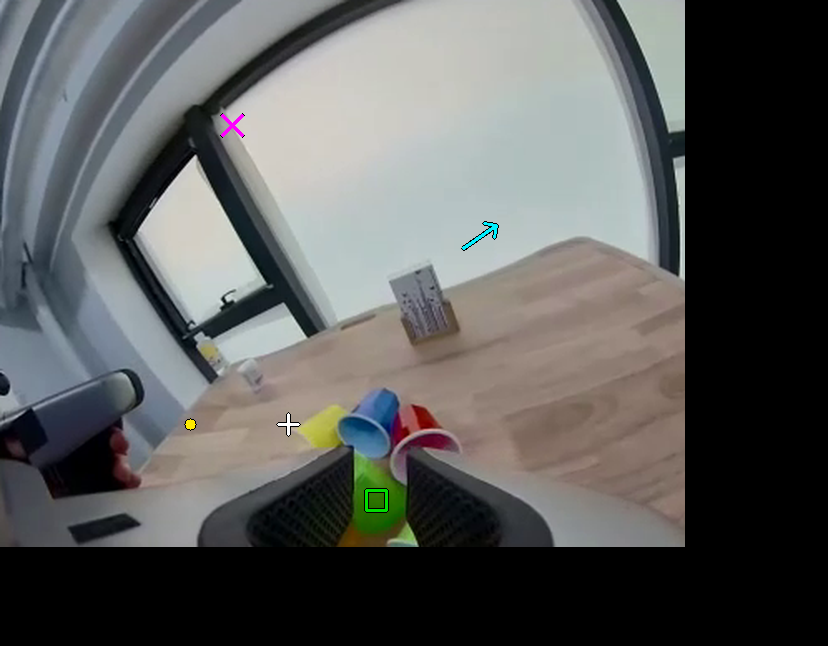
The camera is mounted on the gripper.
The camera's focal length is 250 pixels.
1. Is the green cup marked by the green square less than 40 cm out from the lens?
Yes
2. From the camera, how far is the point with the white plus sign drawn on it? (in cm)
42.6 cm
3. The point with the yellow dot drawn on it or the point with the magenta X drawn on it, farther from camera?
The point with the magenta X drawn on it
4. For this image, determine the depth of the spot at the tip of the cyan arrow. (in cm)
86.5 cm
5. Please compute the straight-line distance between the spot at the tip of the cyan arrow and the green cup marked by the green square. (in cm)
97.9 cm
